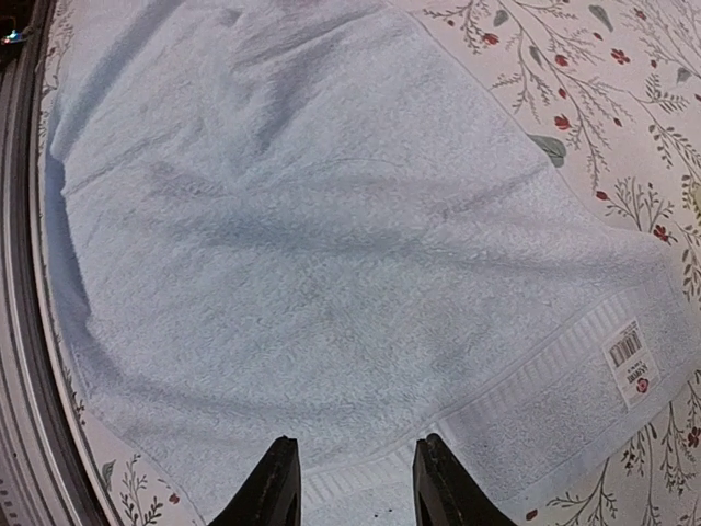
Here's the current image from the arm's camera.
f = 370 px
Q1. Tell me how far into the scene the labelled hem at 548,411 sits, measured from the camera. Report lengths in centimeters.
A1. Estimated at 17.2 centimeters.

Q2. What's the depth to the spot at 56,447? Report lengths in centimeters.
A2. Approximately 19.8 centimeters.

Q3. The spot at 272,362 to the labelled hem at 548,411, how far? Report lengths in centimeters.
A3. It comes to 15.2 centimeters.

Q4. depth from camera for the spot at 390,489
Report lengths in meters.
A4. Somewhere near 0.173 meters.

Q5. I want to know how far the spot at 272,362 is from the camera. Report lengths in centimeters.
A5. Looks like 19.2 centimeters.

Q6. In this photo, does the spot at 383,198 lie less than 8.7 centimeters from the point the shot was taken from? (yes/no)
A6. No

